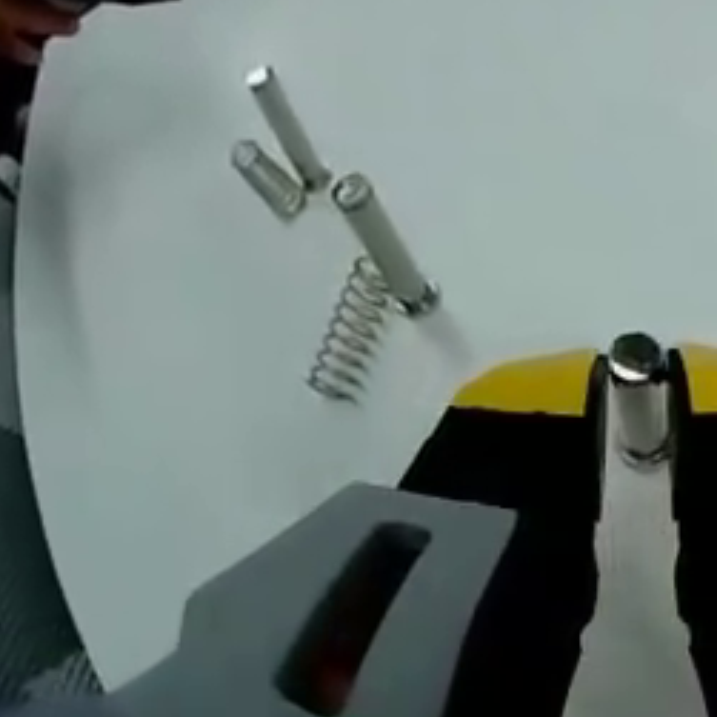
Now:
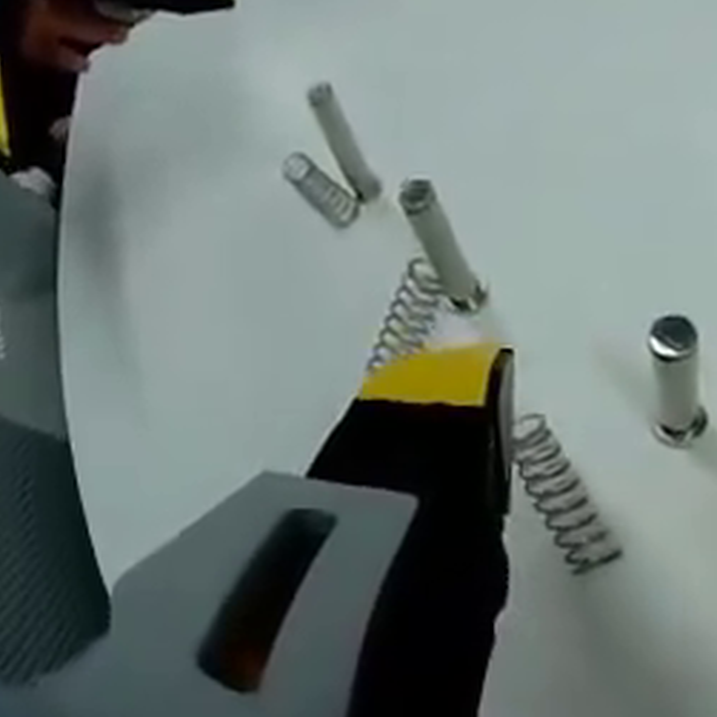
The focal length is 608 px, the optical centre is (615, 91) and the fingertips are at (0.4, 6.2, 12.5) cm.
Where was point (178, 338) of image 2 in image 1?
[127, 337]
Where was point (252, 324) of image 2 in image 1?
[199, 323]
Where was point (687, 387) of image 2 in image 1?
[648, 410]
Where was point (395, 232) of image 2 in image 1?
[343, 225]
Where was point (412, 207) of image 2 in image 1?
[348, 203]
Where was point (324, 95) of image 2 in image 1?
[268, 85]
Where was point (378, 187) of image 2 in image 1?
[326, 176]
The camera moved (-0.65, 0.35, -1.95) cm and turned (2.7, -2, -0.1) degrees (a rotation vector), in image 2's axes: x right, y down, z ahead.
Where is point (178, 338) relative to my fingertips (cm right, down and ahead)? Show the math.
Same point in image 1: (127, 337)
Lens distortion: too large to triangulate
Estimated depth ≈ 19.4 cm
Right of the camera ≈ -18.7 cm
Down from the camera ≈ 10.6 cm
Offset = (right, down, depth) - fingertips = (-18.7, 10.6, 19.4) - (0.4, 6.2, 12.5) = (-19.1, 4.4, 6.9) cm
Between the fingers? no
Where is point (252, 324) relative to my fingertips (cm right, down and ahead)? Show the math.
Same point in image 1: (199, 323)
Lens distortion: too large to triangulate
Estimated depth ≈ 20.2 cm
Right of the camera ≈ -14.7 cm
Down from the camera ≈ 9.5 cm
Offset = (right, down, depth) - fingertips = (-14.7, 9.5, 20.2) - (0.4, 6.2, 12.5) = (-15.1, 3.3, 7.7) cm
Between the fingers? no
